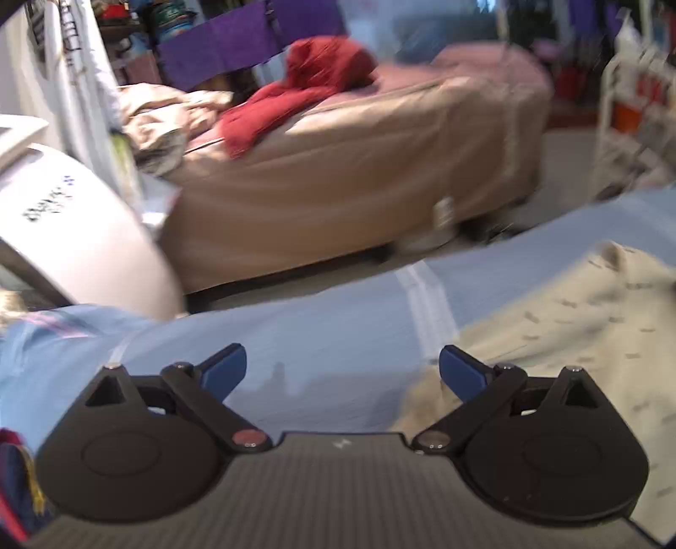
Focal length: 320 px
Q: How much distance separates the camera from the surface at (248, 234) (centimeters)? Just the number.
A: 87.6
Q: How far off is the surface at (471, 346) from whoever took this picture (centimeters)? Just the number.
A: 18.5
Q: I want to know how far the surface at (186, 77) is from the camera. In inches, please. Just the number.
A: 50.5
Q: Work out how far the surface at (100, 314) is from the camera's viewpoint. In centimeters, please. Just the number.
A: 36.5
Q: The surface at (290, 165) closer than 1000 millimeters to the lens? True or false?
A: True
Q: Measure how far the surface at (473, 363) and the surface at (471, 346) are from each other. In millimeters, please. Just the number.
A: 86
